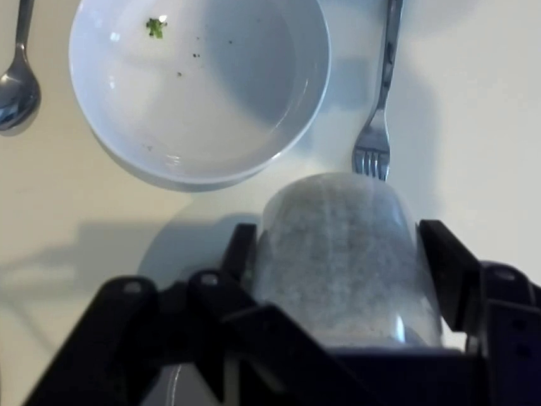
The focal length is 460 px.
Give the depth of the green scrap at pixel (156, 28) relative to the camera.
I'd say 0.354 m.
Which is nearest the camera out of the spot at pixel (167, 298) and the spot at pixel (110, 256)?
The nearer one is the spot at pixel (167, 298).
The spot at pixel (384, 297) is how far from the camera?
That's 0.128 m.
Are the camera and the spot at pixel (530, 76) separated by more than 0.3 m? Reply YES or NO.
YES
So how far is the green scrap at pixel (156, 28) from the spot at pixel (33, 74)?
I'd say 0.105 m.
